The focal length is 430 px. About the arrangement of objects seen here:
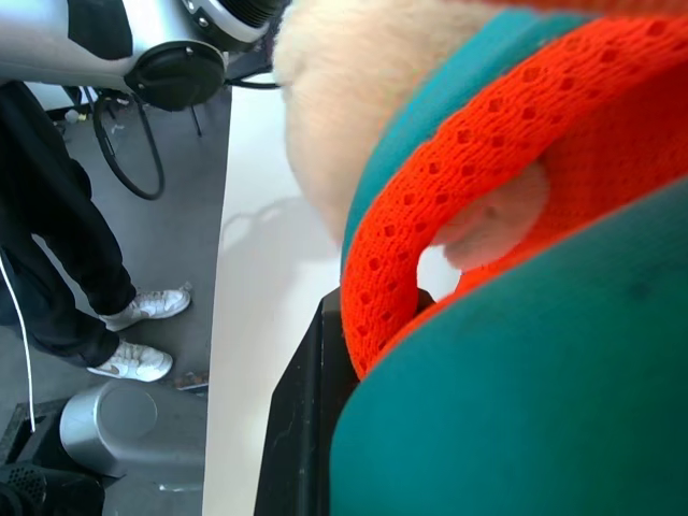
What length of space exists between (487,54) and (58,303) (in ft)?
3.33

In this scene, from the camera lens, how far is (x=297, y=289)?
349mm

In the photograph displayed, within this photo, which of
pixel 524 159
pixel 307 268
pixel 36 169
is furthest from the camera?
pixel 36 169

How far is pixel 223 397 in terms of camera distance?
0.978ft

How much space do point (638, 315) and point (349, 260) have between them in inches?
1.44

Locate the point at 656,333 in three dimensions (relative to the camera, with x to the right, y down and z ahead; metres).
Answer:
(0.038, 0.009, 0.050)

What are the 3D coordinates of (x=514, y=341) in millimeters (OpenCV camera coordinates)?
(23, 11, 55)

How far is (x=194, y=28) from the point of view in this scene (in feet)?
0.90

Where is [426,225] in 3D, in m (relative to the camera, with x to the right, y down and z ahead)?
(0.012, -0.005, 0.059)

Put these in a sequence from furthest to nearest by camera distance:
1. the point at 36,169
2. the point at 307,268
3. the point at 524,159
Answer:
1. the point at 36,169
2. the point at 307,268
3. the point at 524,159

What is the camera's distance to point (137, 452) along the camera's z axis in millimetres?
385

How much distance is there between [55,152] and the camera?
0.83 m

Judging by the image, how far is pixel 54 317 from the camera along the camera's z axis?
0.86 metres

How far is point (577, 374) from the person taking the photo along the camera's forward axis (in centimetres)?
5.1

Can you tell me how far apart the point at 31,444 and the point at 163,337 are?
757mm

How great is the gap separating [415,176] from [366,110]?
0.03 meters

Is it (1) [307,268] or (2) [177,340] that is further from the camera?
(2) [177,340]

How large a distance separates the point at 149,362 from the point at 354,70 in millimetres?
1084

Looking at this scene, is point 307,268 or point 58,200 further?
point 58,200

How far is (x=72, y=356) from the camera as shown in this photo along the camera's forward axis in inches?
36.97

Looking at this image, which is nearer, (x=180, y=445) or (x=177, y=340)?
(x=180, y=445)

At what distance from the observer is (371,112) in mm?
78
